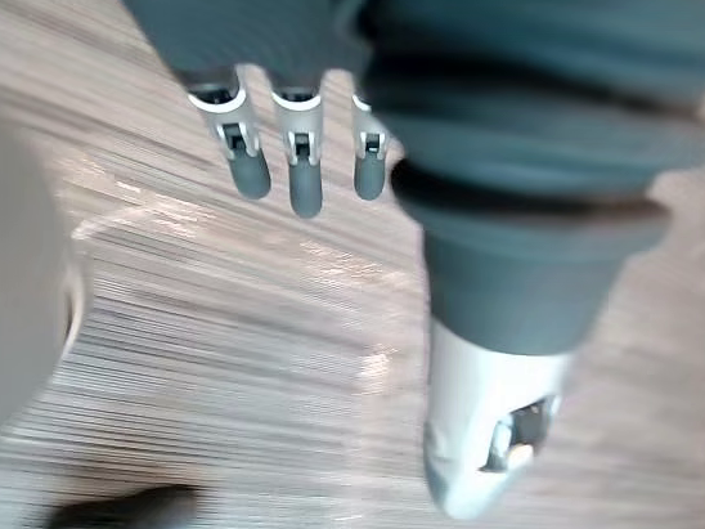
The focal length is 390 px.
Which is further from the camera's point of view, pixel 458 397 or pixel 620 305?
pixel 620 305

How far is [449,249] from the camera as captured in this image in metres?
0.073

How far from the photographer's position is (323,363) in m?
0.590

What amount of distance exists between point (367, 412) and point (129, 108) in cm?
54.1

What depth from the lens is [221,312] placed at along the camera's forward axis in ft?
1.793

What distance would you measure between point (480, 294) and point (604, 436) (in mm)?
982

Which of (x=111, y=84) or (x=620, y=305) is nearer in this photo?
(x=111, y=84)

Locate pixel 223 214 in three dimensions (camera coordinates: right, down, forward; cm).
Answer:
(-18.1, -7.0, 56.5)

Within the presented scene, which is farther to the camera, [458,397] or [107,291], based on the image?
[107,291]

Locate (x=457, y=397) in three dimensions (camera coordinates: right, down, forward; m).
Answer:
(0.024, 0.030, 0.086)

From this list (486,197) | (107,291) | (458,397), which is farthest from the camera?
(107,291)

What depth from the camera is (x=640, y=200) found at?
0.212 ft

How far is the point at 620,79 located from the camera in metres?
0.051

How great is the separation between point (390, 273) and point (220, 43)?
58.9 centimetres

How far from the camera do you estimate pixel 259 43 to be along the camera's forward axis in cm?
7.2

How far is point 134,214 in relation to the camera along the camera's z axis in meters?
0.521

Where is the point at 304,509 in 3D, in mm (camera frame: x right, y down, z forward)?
(-70, 356, 559)

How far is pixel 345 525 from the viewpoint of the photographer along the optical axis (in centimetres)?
57.7

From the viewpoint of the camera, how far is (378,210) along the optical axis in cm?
66.3

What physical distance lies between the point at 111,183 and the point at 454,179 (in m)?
0.562

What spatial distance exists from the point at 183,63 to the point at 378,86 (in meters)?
0.046

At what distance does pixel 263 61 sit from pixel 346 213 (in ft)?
1.846

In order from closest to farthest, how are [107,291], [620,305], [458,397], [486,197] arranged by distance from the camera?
[486,197] → [458,397] → [107,291] → [620,305]
